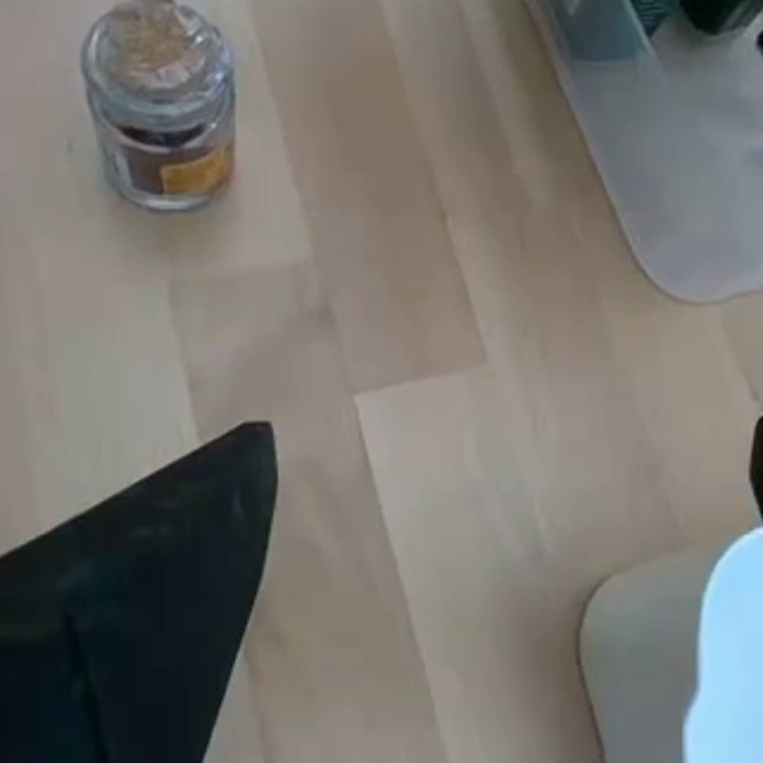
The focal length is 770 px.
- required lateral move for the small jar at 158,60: left
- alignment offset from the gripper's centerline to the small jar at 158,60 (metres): 0.083 to the left, 0.052 up
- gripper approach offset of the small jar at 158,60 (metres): 0.116
